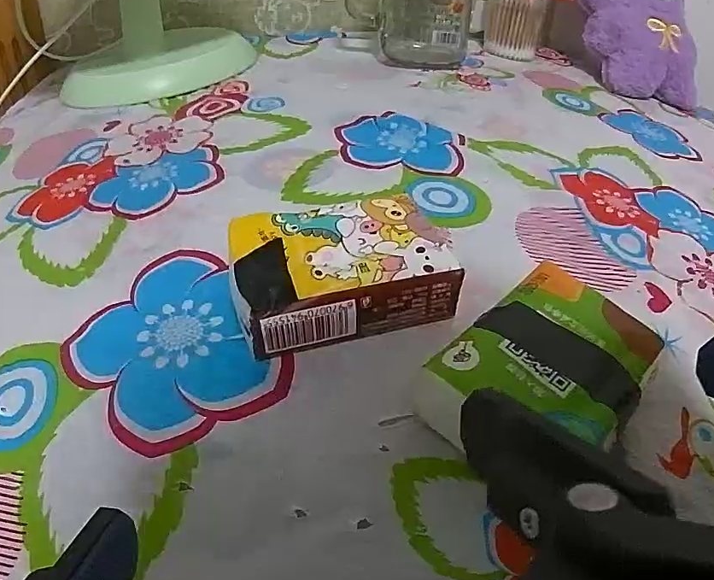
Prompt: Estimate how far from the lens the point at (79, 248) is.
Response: 217 mm.

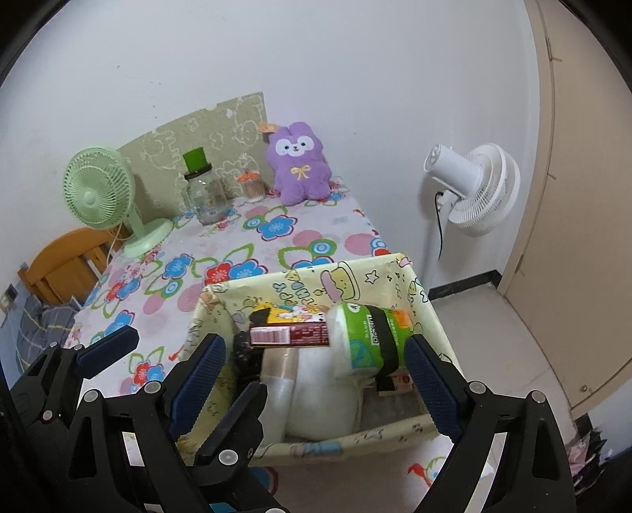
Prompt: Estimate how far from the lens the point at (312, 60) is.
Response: 451 mm.

